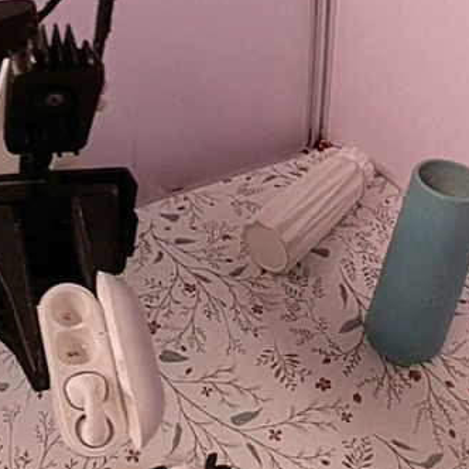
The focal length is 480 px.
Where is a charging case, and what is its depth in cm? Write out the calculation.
Location: (93, 334)
Edges: (86, 288), (117, 445)
Apparent size = sqrt((117 - 86)^2 + (445 - 288)^2) = 160 px
Actual size: about 5.9 cm
Distance = focal length * actual size / apparent size = 480 * 5.9 / 160 = 17.7 cm
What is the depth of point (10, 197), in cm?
20.4
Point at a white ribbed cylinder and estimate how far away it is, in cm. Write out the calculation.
Location: (291, 223)
Edges: (290, 187), (330, 229)
Apparent size = sqrt((330 - 290)^2 + (229 - 187)^2) = 58 px
Actual size: about 7.6 cm
Distance = focal length * actual size / apparent size = 480 * 7.6 / 58 = 62.9 cm
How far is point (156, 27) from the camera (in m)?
0.659
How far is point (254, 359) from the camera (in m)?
0.514
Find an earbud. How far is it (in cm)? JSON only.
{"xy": [88, 389], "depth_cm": 15.9}
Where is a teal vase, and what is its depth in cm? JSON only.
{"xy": [440, 221], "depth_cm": 37.3}
